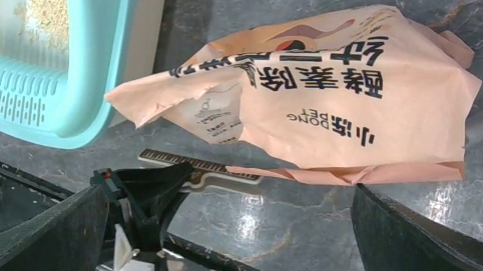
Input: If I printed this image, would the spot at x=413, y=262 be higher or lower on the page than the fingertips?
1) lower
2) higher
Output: 1
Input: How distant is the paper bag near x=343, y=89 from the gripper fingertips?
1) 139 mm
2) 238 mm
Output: 1
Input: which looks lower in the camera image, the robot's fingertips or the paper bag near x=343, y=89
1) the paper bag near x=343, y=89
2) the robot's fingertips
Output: 2
